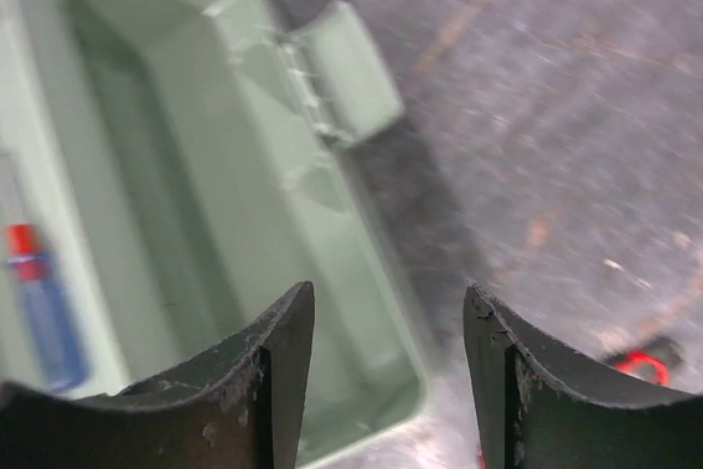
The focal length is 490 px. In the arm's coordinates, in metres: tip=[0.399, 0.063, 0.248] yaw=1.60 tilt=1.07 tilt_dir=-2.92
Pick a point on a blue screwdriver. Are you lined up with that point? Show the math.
Blue screwdriver: at (42, 298)
Where the gripper would land if lowered straight down: (489, 306)
Gap right in the picture ≈ -0.269 m
Gap up in the picture ≈ 0.007 m
Picture right, in the arm's axes = (cos(yaw), sin(yaw)) = (cos(1.60), sin(1.60)) = (-0.029, 1.000)
Picture up, in the arm's axes = (-sin(yaw), cos(yaw)) = (-1.000, -0.029)
Move = gap right × picture right + gap up × picture up = -0.269 × (-0.029, 1.000) + 0.007 × (-1.000, -0.029) = (0.001, -0.269) m
Goal = tip + move = (0.399, 0.063) + (0.001, -0.269) = (0.400, -0.206) m
Length of the move = √(0.001² + (-0.269)²) = 0.269 m
Lined up (within 0.02 m)? 0.269 ≥ 0.02, so no
